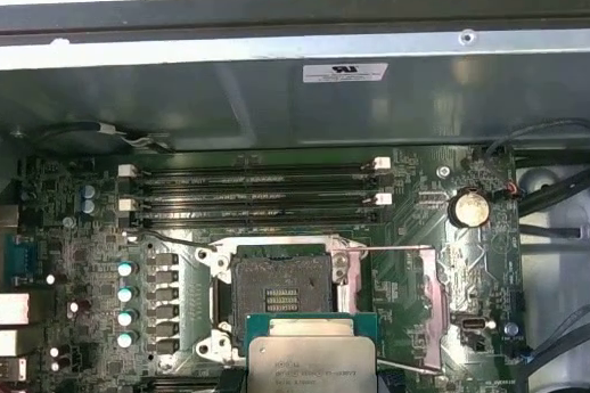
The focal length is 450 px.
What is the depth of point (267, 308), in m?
0.26
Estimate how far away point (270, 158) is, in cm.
27.4
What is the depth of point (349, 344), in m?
0.15
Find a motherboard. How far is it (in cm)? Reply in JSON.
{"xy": [401, 234], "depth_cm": 27.0}
